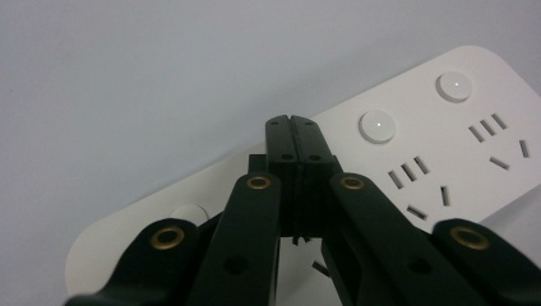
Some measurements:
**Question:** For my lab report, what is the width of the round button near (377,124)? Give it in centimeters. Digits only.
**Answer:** 1.4

